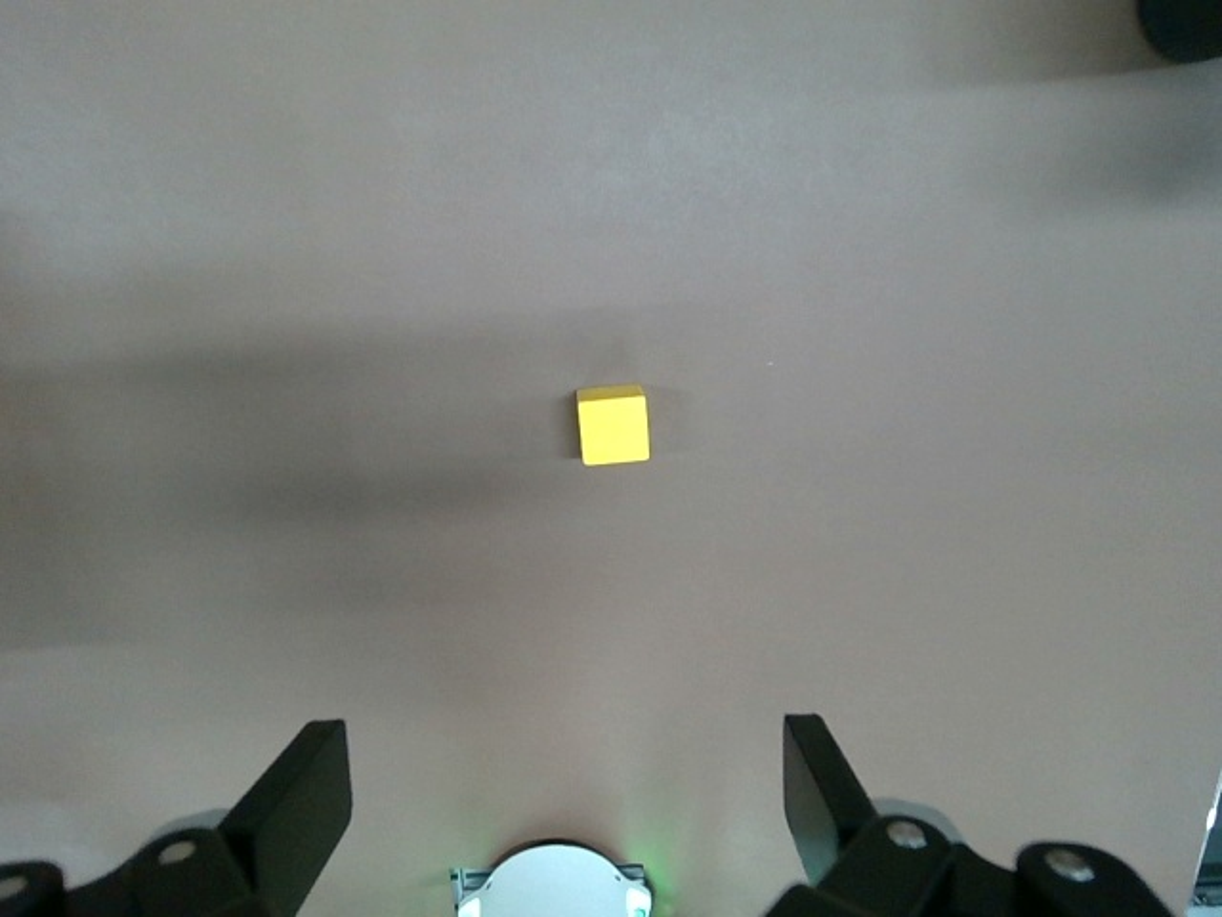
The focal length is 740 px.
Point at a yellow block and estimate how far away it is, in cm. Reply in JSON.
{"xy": [611, 423], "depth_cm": 53.9}
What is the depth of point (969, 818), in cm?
72.7
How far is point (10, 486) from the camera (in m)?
0.58
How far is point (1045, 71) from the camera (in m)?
0.52
